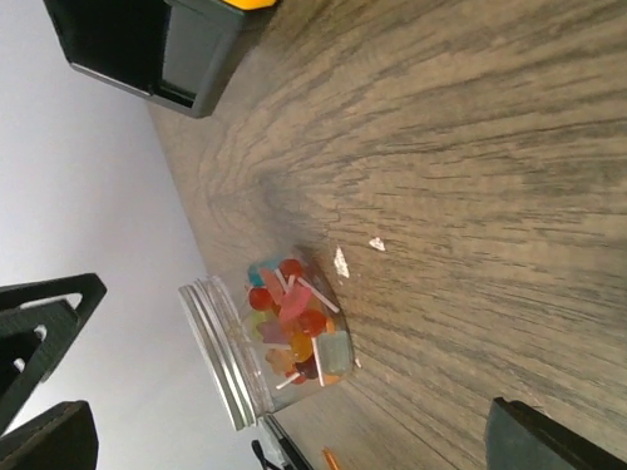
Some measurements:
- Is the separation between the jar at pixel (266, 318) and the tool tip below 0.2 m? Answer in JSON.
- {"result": true}
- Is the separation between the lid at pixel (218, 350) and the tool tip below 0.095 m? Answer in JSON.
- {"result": false}
